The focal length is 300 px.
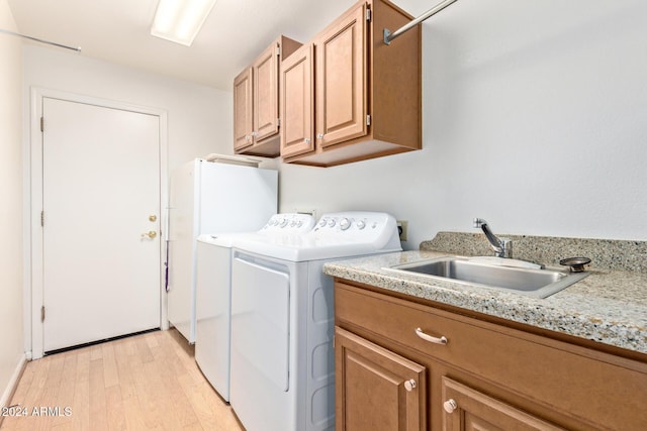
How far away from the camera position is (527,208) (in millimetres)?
1153

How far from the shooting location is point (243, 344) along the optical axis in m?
1.47

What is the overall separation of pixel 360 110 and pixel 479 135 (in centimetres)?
52

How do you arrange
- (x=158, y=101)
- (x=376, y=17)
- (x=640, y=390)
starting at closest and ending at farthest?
(x=640, y=390) → (x=376, y=17) → (x=158, y=101)

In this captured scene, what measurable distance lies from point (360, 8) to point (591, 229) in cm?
127

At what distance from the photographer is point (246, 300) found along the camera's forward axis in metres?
1.44

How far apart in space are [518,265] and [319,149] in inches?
40.9

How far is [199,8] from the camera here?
1.83 metres

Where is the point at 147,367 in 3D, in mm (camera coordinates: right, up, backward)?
(-1239, -1072, -2105)

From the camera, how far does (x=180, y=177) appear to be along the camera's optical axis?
8.13 ft

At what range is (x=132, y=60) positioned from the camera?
252 cm

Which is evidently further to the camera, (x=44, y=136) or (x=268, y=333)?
(x=44, y=136)

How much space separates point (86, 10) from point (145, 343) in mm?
2449

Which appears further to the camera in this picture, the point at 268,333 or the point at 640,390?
the point at 268,333

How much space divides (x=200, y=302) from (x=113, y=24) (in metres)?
1.98

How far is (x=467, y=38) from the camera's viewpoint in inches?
52.2

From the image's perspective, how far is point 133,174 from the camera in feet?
8.75

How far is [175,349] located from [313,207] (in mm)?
1593

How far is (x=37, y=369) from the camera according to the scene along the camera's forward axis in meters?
2.10

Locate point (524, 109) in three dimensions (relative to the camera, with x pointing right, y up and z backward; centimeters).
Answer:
(77, 41, -116)

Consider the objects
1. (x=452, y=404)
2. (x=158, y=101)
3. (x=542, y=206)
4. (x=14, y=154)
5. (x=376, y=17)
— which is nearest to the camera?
(x=452, y=404)

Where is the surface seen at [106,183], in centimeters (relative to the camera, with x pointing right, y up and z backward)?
(-184, 27, -254)

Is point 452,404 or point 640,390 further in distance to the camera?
point 452,404
